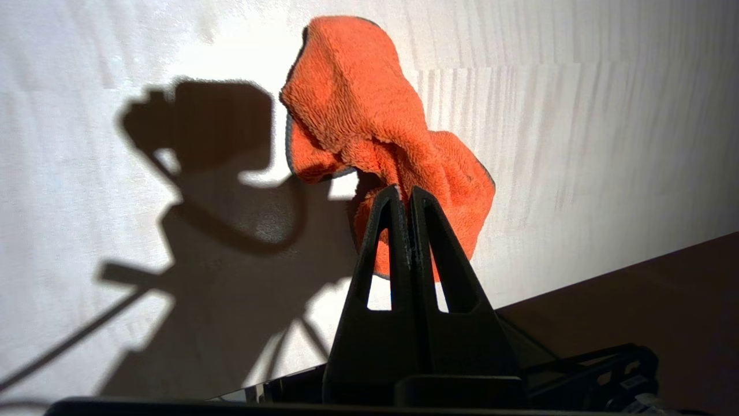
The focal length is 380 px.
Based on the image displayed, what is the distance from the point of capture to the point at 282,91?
0.207 meters

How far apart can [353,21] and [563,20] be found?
190 millimetres

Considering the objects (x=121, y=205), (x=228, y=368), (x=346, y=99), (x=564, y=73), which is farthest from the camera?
(x=564, y=73)

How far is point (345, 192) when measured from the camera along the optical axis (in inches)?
9.93

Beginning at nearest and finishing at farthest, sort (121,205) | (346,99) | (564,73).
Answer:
(346,99)
(121,205)
(564,73)

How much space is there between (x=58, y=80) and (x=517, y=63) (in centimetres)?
28.6

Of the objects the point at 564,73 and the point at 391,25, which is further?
the point at 564,73

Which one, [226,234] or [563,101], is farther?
[563,101]

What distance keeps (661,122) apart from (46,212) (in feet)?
1.576

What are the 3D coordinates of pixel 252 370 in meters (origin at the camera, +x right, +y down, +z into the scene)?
(-0.081, 0.108, 0.259)

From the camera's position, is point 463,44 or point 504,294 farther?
point 504,294

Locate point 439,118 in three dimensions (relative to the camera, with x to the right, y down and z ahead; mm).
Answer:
(49, -68, 269)

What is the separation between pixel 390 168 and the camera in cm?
18.0

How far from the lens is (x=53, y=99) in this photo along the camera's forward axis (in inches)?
7.17

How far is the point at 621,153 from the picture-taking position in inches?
13.66

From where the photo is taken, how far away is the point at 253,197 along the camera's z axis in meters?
0.231

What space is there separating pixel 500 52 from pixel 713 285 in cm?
54.0

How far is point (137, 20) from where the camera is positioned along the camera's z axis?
18.7 centimetres

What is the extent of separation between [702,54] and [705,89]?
3.4cm

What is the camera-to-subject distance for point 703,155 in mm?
388

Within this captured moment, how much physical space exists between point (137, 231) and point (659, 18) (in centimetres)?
43.8

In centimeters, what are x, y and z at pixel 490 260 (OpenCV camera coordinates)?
(10.2, 4.1, 31.9)

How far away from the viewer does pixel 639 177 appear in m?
0.360
